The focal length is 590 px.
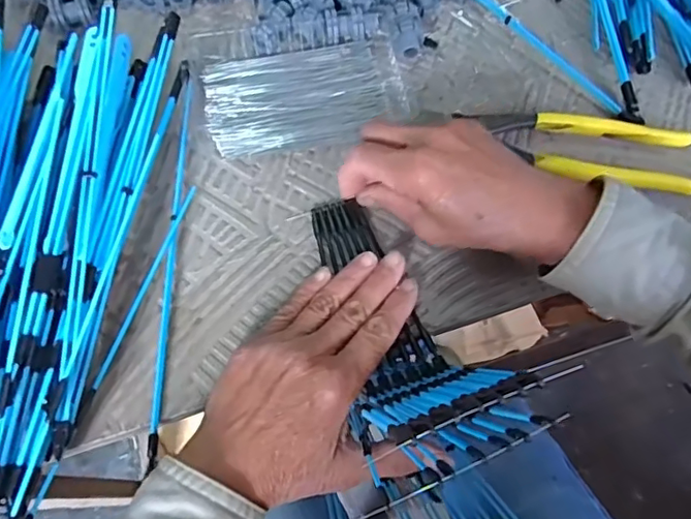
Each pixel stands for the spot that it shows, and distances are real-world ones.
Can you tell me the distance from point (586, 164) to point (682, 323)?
0.410ft

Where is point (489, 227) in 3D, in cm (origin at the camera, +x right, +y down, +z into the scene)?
(7.8, -1.7, 31.8)

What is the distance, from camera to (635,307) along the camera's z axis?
1.020 feet

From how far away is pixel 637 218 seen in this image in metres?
0.311

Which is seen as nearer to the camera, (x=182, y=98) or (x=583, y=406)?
(x=182, y=98)

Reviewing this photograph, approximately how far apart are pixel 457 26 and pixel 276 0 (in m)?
0.136

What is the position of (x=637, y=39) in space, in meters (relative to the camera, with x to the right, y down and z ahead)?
(0.212, -0.159, 0.427)

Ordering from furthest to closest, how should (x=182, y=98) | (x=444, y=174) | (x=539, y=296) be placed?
(x=182, y=98) → (x=539, y=296) → (x=444, y=174)

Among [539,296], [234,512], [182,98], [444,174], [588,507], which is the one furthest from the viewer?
[588,507]

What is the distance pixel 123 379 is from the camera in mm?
337

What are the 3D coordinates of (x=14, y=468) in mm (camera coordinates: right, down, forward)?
(-159, 100, 282)

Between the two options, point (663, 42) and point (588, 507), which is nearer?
point (663, 42)

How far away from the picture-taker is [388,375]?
0.341 metres

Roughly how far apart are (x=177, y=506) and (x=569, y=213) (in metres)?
0.248

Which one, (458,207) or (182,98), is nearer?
(458,207)

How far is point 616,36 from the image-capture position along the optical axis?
418 mm

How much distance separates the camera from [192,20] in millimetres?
442

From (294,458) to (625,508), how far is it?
3.095ft

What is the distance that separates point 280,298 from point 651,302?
205mm

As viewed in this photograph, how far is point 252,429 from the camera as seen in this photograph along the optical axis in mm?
294

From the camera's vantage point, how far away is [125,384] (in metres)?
0.336

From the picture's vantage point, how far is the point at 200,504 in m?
0.271

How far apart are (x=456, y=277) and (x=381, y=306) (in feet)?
0.183
